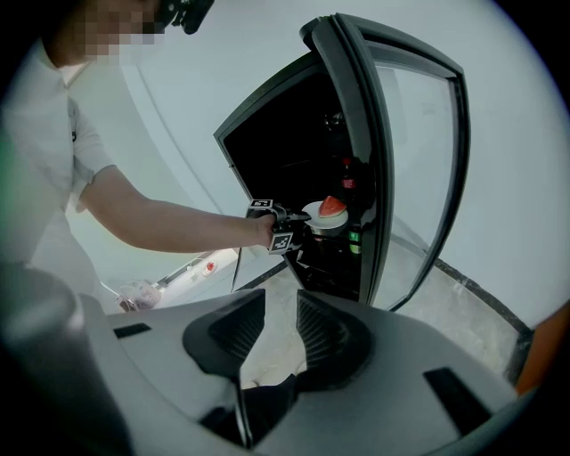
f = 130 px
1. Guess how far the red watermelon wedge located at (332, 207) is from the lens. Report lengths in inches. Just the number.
16.1
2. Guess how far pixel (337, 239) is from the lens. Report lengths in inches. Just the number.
23.0
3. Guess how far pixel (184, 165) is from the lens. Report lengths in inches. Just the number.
23.4
